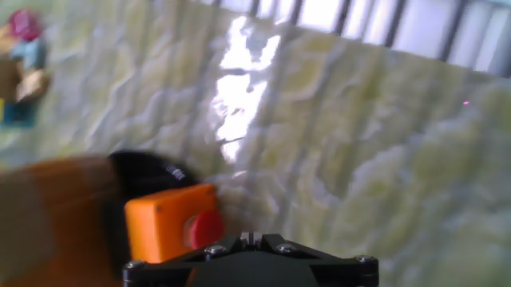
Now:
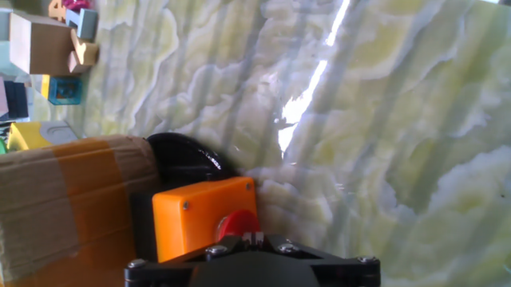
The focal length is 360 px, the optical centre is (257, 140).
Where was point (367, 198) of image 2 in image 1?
[304, 191]
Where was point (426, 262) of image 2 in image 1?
[350, 235]
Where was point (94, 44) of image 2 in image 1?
[45, 73]
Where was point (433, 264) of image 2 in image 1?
[354, 236]
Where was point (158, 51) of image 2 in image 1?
[113, 78]
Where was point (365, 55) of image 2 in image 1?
[294, 81]
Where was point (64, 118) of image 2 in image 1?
[13, 143]
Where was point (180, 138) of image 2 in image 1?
[140, 154]
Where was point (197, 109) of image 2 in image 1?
[155, 128]
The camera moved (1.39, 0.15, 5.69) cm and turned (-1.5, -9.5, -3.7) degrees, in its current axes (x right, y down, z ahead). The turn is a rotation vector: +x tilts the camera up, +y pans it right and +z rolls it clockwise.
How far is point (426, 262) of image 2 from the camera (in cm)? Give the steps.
Same point in image 1: (350, 235)
Lens distortion: small
Corrected for the turn = (350, 235) rotated by (1.5, 9.5, 3.7) degrees = (410, 238)
Shift in y = 238 − 262 = -24 px
Pixels from centre = 238 − 140 = 98 px
Depth = (focal length × move down − pixels from centre × move ahead) ÷ shift = (360 × 0.15 − 98 × 5.69) ÷ (-24) = (54 − 557.62) ÷ (-24) = -503.62 ÷ (-24) = 21.0 cm
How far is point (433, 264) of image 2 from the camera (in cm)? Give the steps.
Same point in image 1: (354, 236)
Lens distortion: small
Corrected for the turn = (354, 236) rotated by (1.5, 9.5, 3.7) degrees = (414, 240)
Shift in y = 240 − 264 = -24 px
Pixels from centre = 240 − 140 = 100 px
Depth = (focal length × move down − pixels from centre × move ahead) ÷ shift = (360 × 0.15 − 100 × 5.69) ÷ (-24) = (54 − 569) ÷ (-24) = -515 ÷ (-24) = 21.5 cm
